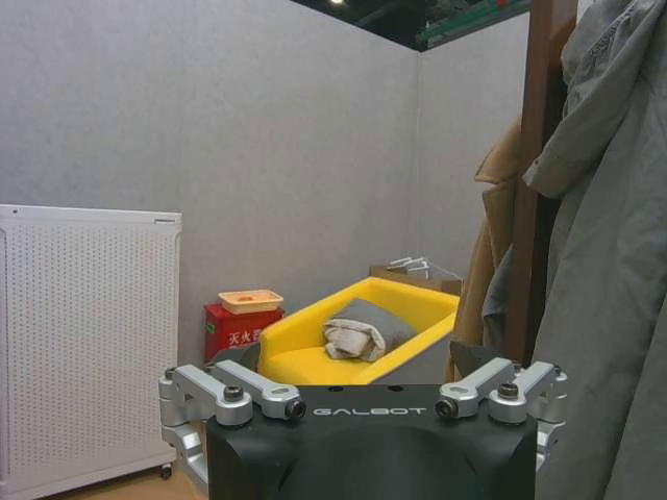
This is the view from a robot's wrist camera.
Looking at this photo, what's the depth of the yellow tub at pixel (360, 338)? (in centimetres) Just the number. 188.2
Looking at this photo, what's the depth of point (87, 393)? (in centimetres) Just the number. 147.6
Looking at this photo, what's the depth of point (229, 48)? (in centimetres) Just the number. 201.4
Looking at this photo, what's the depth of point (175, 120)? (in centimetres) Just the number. 190.6
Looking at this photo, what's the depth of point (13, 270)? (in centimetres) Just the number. 130.6
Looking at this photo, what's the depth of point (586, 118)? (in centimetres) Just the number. 38.2
